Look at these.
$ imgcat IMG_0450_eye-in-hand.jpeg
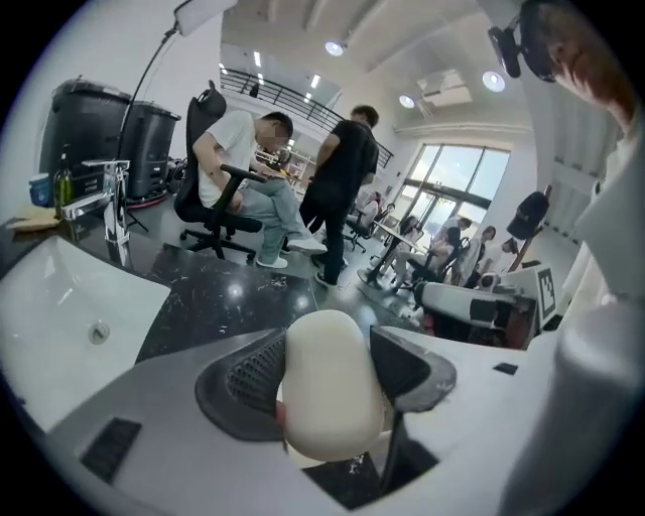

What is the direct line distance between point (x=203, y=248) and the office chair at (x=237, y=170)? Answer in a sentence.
The vector from point (x=203, y=248) to the office chair at (x=237, y=170) has a length of 67.3 cm.

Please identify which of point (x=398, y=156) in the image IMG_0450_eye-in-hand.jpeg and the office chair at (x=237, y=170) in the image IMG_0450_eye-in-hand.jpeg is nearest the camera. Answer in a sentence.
Between point (x=398, y=156) in the image IMG_0450_eye-in-hand.jpeg and the office chair at (x=237, y=170) in the image IMG_0450_eye-in-hand.jpeg, the one more in the foreground is the office chair at (x=237, y=170) in the image IMG_0450_eye-in-hand.jpeg.

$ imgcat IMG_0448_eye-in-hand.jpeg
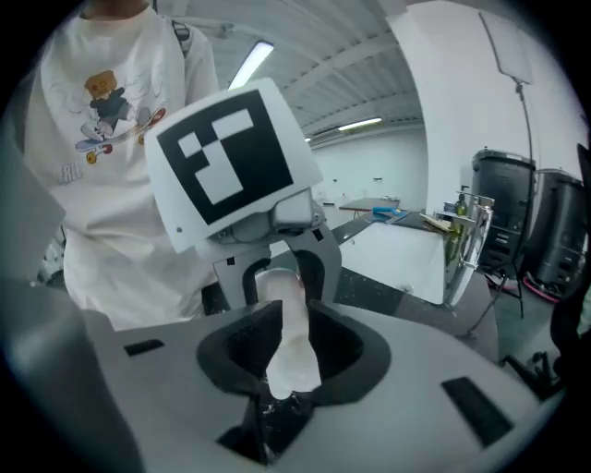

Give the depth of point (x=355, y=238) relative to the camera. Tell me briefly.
From the lens, point (x=355, y=238) is about 46.3 cm away.

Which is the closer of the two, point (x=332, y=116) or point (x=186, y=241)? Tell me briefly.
Depth-wise, of point (x=332, y=116) and point (x=186, y=241), the nearer is point (x=186, y=241).

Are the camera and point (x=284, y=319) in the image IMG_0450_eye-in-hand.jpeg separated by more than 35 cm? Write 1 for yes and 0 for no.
0

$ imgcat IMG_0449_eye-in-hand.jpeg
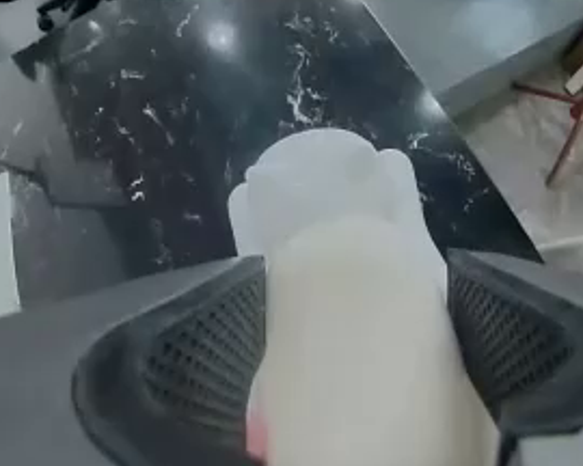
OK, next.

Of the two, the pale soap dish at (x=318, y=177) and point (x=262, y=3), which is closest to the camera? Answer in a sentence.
For the pale soap dish at (x=318, y=177) versus point (x=262, y=3), closer to the camera is the pale soap dish at (x=318, y=177).

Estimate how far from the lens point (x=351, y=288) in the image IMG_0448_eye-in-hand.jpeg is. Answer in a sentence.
Point (x=351, y=288) in the image IMG_0448_eye-in-hand.jpeg lies at roughly 24.7 cm from the camera.

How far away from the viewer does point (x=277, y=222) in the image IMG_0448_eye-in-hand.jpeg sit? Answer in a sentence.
Along the camera's viewing axis, point (x=277, y=222) in the image IMG_0448_eye-in-hand.jpeg is 9.3 cm out.

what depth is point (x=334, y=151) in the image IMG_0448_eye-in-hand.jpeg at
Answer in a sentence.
The range from the camera to point (x=334, y=151) in the image IMG_0448_eye-in-hand.jpeg is 458.4 cm.

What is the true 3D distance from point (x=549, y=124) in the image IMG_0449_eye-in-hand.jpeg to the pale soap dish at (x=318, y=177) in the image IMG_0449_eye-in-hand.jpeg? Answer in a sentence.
The segment joining point (x=549, y=124) in the image IMG_0449_eye-in-hand.jpeg and the pale soap dish at (x=318, y=177) in the image IMG_0449_eye-in-hand.jpeg has a length of 124.5 cm.

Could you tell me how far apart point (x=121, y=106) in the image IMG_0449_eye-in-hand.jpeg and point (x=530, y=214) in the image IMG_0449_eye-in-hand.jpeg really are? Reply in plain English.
Straight-line distance, point (x=121, y=106) in the image IMG_0449_eye-in-hand.jpeg to point (x=530, y=214) in the image IMG_0449_eye-in-hand.jpeg: 112.9 cm.

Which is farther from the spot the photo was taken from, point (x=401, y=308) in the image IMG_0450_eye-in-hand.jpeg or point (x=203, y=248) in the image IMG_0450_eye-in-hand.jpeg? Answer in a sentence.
Of point (x=401, y=308) in the image IMG_0450_eye-in-hand.jpeg and point (x=203, y=248) in the image IMG_0450_eye-in-hand.jpeg, the one with the larger depth is point (x=401, y=308) in the image IMG_0450_eye-in-hand.jpeg.

